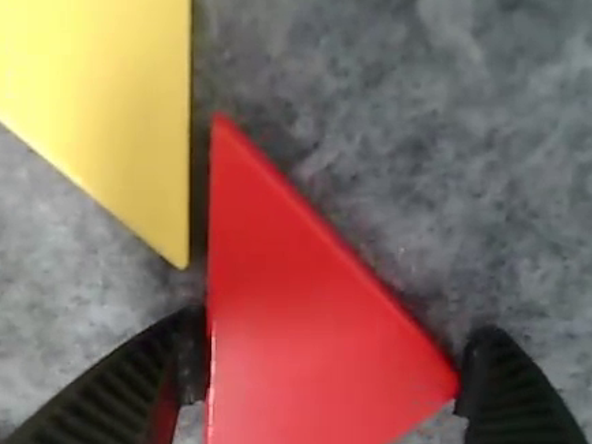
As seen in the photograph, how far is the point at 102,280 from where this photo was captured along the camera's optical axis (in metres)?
0.118

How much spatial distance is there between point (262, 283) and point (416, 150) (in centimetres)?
3.5

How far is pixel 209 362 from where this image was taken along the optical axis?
0.378 ft

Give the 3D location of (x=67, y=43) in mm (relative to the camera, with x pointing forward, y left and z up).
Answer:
(87, 33, 26)

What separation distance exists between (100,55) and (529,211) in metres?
0.076

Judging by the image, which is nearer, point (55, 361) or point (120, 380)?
point (120, 380)

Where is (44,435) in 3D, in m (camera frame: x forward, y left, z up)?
(0.087, 0.036, -0.031)

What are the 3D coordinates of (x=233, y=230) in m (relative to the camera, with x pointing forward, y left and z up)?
(0.106, 0.011, -0.001)

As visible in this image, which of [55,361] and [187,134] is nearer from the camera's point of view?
[187,134]

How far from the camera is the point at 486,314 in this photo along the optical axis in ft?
0.397

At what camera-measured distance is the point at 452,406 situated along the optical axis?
0.423ft

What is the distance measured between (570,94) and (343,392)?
0.065m

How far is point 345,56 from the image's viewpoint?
10.1 centimetres

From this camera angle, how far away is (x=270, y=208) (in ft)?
0.345

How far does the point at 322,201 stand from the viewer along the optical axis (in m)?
0.111

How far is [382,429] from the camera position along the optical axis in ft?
0.402

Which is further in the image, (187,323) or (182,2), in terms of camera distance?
(187,323)

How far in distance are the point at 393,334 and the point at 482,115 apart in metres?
0.041

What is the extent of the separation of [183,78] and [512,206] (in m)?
0.061

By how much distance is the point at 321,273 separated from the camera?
109 millimetres

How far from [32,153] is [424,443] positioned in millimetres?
98
